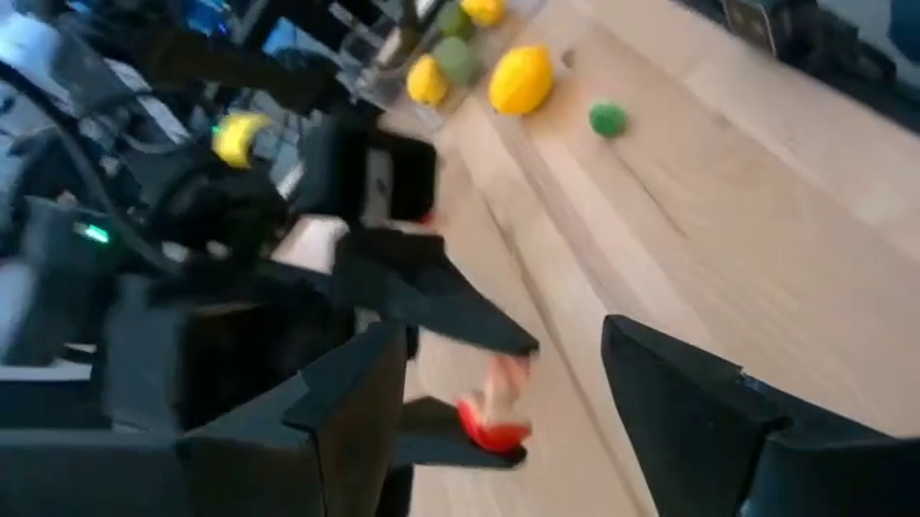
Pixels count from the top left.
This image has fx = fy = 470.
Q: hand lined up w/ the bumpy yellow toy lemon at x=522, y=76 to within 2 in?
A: No.
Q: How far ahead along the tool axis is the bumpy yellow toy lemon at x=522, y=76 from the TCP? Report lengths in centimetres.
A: 36.7
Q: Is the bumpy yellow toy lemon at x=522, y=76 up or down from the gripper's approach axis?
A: up
